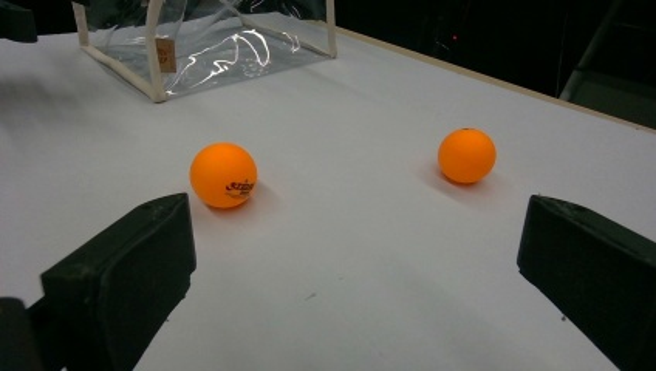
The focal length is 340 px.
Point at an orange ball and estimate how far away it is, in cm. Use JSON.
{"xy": [225, 169], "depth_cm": 19.2}
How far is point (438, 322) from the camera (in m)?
0.163
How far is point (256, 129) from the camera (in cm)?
29.7
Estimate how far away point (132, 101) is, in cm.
32.2
